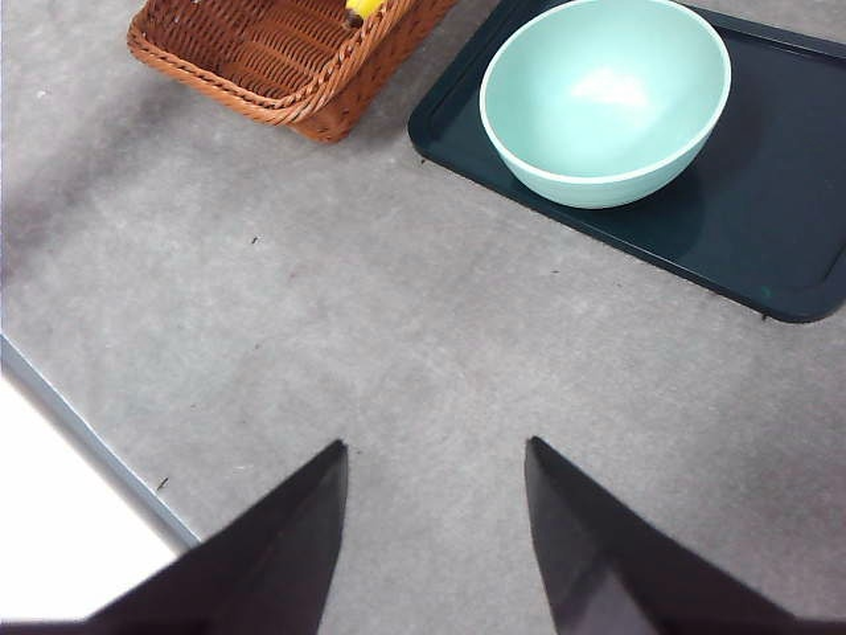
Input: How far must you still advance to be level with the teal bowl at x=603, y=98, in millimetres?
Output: 270 mm
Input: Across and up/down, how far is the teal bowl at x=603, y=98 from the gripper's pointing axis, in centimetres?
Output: 9.9 cm to the right / 6.4 cm up
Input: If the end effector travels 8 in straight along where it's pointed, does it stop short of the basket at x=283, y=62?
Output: yes
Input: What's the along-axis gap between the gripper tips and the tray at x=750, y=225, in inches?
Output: 7.7 in
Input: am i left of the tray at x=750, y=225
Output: yes
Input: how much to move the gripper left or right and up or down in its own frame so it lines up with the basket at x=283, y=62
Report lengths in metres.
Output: 0.111 m to the left / 0.086 m up
